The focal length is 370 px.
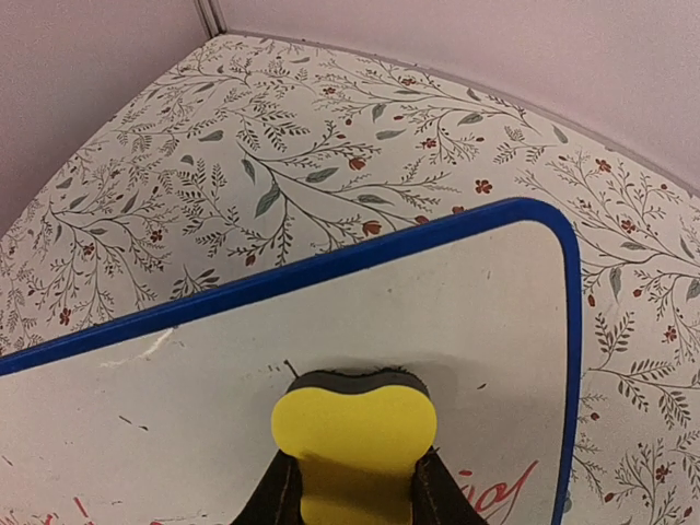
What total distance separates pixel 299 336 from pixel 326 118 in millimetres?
332

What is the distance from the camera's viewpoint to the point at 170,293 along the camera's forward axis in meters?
0.288

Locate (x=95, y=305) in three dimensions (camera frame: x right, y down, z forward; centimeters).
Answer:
(-23.8, 4.2, 28.9)

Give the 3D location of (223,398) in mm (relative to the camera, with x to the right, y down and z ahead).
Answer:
(-35, 38, 93)

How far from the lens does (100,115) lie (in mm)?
462

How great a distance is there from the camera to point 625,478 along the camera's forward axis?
181 mm

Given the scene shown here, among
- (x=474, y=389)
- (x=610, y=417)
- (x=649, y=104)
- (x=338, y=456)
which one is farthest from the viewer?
(x=649, y=104)

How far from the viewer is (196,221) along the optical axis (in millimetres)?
323

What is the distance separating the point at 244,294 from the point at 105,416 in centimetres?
6.5

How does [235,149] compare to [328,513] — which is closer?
[328,513]

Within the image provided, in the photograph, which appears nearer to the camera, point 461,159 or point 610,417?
point 610,417

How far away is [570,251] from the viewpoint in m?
0.093

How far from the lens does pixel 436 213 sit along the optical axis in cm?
30.2

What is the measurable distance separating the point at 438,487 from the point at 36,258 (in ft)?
1.534

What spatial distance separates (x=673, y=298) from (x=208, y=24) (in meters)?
0.775

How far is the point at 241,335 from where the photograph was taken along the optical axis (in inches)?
3.53

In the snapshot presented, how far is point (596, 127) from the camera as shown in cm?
34.7

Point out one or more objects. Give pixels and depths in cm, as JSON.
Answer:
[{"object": "yellow eraser", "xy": [352, 430], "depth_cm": 7.9}]
